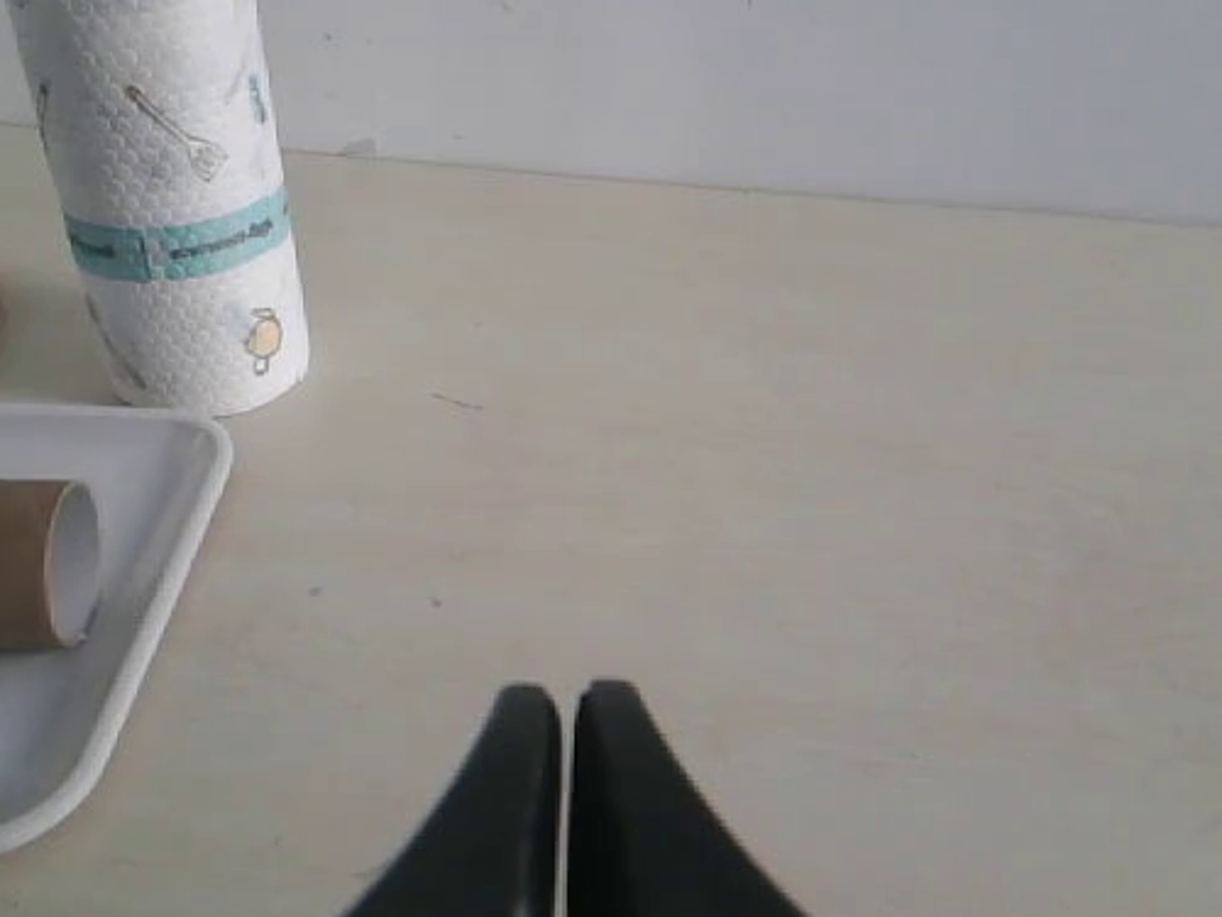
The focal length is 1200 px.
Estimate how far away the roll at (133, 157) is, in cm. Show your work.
Actual size ≈ 7.7 cm
Edges: (54, 178), (274, 122)
Size in the image = √((274 - 54)² + (178 - 122)²) = 227 px
Distance = focal length × actual size / size in the image = 1200 × 7.7 / 227 = 40.7 cm
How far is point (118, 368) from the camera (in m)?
0.463
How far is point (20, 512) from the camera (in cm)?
34.4
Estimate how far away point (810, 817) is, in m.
0.322
